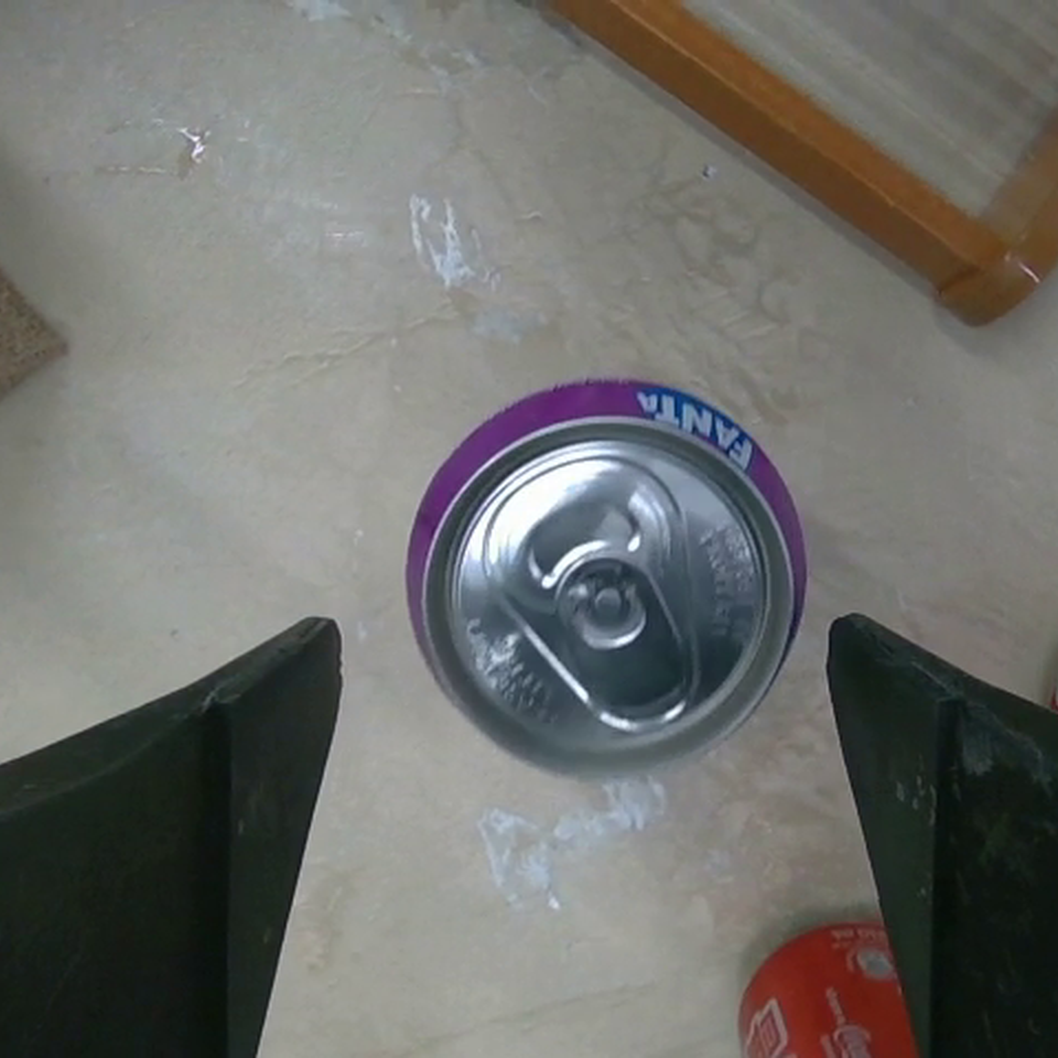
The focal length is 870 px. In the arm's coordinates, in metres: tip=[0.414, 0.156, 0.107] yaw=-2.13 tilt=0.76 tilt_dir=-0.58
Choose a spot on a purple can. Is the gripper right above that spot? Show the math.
Purple can: at (607, 545)
Going straight down, the gripper lands at: (583, 632)
Offset right in the image ≈ 0.003 m
Offset up in the image ≈ 0.018 m
Image right, in the arm's axes = (cos(yaw), sin(yaw)) = (cos(-2.13), sin(-2.13)) = (-0.531, -0.848)
Image up, in the arm's axes = (-sin(yaw), cos(yaw)) = (0.848, -0.531)
Move = offset right × image right + offset up × image up = 0.003 × (-0.531, -0.848) + 0.018 × (0.848, -0.531) = (0.014, -0.012) m
New position = tip + move = (0.414, 0.156) + (0.014, -0.012) = (0.428, 0.144) m
Length of the move = √(0.014² + (-0.012)²) = 0.018 m
Lined up (within 0.02 m)? 0.018 < 0.02, so yes
